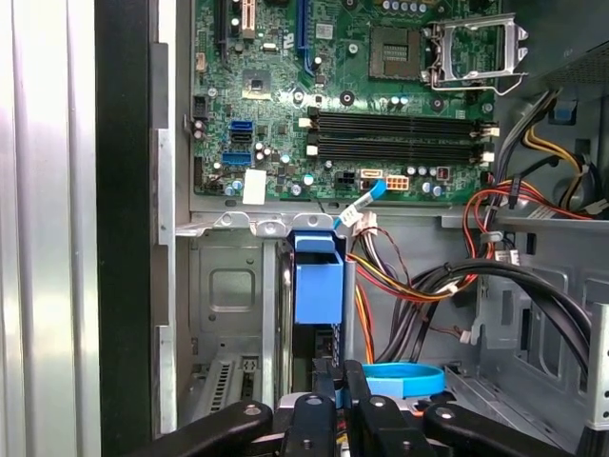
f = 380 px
- How far away from the viewer does point (x=189, y=342) sit?
1) 88 mm
2) 302 mm
3) 163 mm
4) 559 mm
- 2
- what is distance of point (x=447, y=156) to the camera
1) 305 mm
2) 32 mm
3) 145 mm
4) 69 mm
- 1
- Report the depth difference of point (x=85, y=226) with respect to point (x=137, y=87).
1) 87 mm
2) 168 mm
- 2
- How far off is point (x=148, y=208) from whoever took this picture?
1) 265 mm
2) 140 mm
3) 74 mm
4) 501 mm
- 2
- Roughly how much farther back than point (x=258, y=393) is point (x=492, y=55)?
1) 90 mm
2) 53 mm
3) 152 mm
- 2
